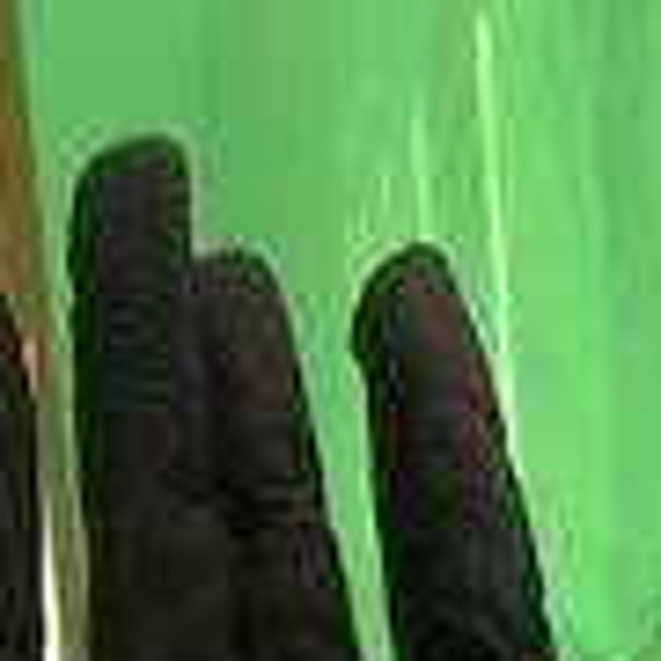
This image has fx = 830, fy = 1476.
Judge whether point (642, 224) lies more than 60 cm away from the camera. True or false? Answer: true
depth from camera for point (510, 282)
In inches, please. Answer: 53.8 in
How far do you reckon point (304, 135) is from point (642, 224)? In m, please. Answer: 0.564 m
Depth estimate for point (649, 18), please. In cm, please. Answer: 140.8 cm
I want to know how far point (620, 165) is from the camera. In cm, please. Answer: 140.1 cm
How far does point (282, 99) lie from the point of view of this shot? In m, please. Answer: 1.287 m
